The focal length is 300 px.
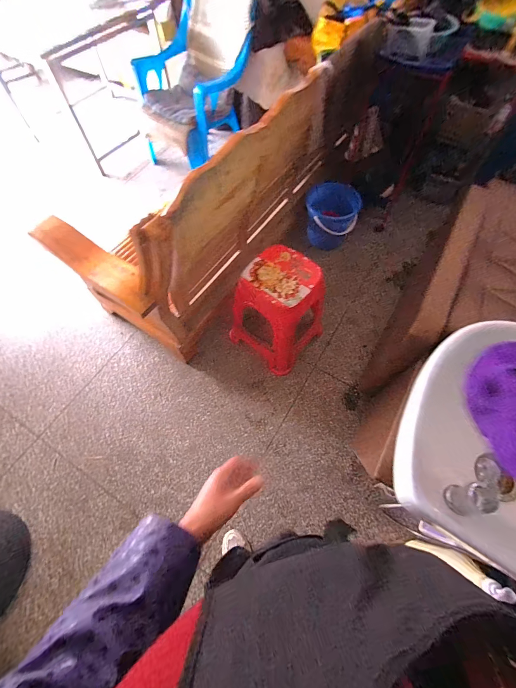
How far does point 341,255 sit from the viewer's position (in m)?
1.690

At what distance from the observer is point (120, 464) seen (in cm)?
127.4

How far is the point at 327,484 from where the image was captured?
124.2cm

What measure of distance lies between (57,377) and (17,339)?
1.157ft

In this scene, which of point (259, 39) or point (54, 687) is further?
point (259, 39)

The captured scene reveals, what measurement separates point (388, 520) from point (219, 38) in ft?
9.263

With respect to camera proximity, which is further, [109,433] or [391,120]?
[391,120]

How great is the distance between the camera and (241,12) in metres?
1.767

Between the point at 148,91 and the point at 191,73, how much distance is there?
31.3cm

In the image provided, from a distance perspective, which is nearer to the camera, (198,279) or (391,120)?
(198,279)

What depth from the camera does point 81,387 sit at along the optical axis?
56.46 inches

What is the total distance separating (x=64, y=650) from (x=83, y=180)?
253.5cm

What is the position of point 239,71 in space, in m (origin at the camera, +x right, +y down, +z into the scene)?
(-0.118, -1.782, 1.976)

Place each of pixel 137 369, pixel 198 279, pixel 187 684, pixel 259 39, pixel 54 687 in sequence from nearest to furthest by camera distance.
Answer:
pixel 187 684
pixel 54 687
pixel 198 279
pixel 137 369
pixel 259 39

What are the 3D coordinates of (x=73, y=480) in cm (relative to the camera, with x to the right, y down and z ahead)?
(-75.8, 56.1, 124.2)

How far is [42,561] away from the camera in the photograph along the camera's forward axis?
1.124 meters

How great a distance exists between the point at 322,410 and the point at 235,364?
46.1 cm

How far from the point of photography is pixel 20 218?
1.858 m

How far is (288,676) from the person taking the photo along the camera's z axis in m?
0.160

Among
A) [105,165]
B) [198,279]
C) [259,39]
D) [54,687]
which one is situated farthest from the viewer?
[105,165]

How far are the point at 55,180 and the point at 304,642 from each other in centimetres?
259.2

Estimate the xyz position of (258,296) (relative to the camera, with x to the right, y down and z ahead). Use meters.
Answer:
(0.002, -0.183, 1.152)

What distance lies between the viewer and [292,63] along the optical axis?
2.030 metres
